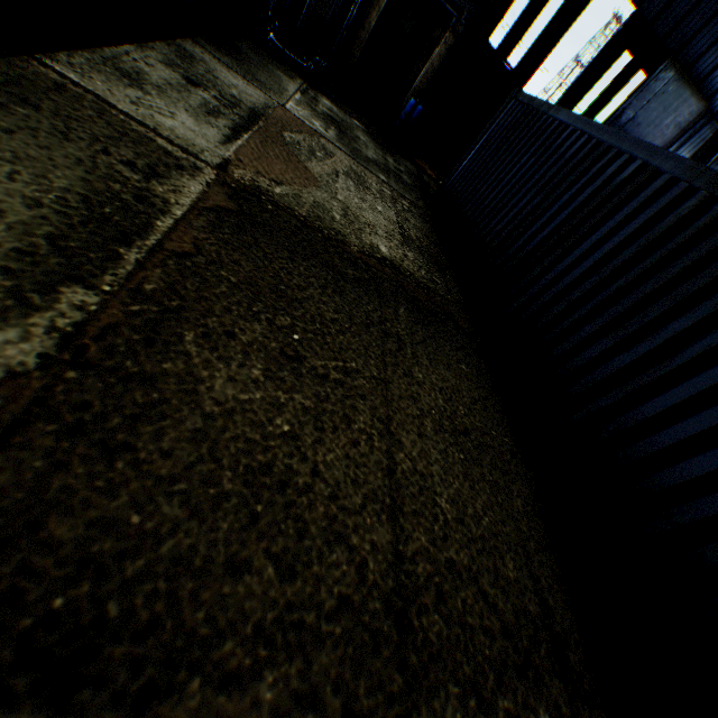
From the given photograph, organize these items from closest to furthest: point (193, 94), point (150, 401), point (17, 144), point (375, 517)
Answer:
1. point (150, 401)
2. point (375, 517)
3. point (17, 144)
4. point (193, 94)

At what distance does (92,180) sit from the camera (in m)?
2.84

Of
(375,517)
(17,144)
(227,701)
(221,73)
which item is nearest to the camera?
(227,701)

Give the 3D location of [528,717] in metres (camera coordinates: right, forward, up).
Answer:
(1.00, 2.11, -2.11)

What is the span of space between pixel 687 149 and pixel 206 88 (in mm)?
32026

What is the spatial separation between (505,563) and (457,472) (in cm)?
75

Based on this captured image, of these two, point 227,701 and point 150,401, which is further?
point 150,401

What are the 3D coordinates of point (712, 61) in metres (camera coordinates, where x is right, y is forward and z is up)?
(20.57, 20.86, 17.31)

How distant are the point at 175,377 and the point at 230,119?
483cm

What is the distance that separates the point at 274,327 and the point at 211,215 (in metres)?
1.41

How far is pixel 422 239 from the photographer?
7062mm

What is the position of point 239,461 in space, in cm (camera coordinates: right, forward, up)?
(-69, 208, -59)

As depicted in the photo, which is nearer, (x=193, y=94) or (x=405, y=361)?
(x=405, y=361)

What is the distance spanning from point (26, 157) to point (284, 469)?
9.55 ft

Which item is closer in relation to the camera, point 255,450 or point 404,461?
point 255,450

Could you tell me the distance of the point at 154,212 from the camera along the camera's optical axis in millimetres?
3014

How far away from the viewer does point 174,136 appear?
4016 mm

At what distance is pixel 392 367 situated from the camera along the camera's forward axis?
3605mm

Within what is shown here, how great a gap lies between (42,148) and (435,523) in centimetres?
410

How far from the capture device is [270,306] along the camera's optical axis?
3115 millimetres

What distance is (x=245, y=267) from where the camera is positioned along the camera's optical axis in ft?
10.7

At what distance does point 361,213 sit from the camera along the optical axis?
5.98m

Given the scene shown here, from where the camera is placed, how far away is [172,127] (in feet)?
13.5
